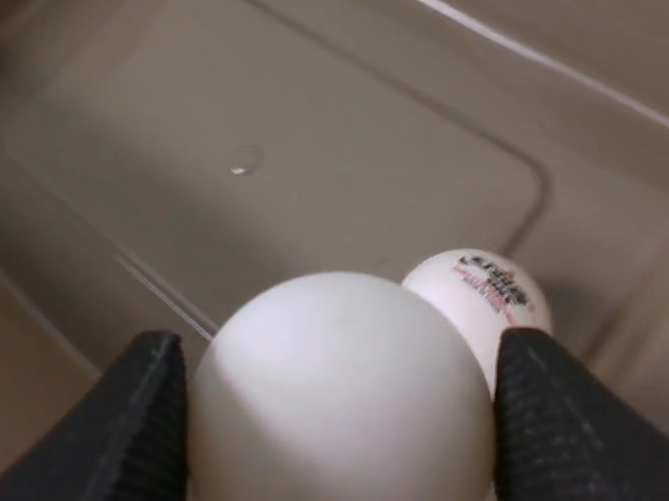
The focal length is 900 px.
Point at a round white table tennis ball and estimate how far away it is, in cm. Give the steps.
Pixel: (341, 419)
Edge pixels: (189, 390), (487, 390)
Size in pixels = 487 − 189 = 298 px
Real size ≈ 3.6 cm
Depth = focal length × real size / size in pixels = 900 × 3.6 / 298 = 10.9 cm
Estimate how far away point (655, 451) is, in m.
0.085
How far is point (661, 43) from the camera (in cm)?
25.6
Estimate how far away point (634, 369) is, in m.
0.152
